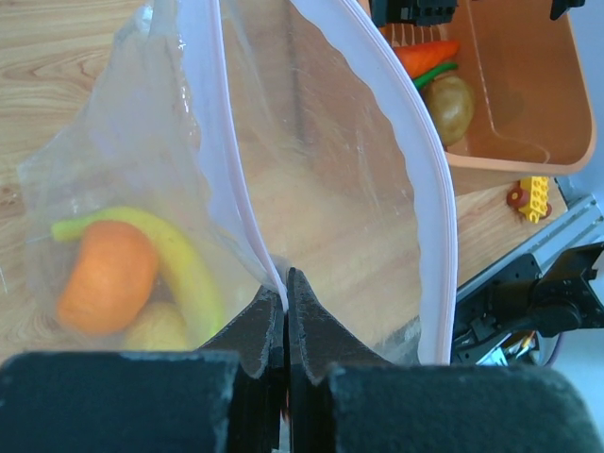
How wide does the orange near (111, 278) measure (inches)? 2.5
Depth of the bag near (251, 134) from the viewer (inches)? 17.4
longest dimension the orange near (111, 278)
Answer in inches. 3.8
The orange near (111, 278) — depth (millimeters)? 340
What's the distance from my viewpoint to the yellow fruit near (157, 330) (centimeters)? 36.1
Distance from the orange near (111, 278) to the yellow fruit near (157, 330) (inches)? 2.4
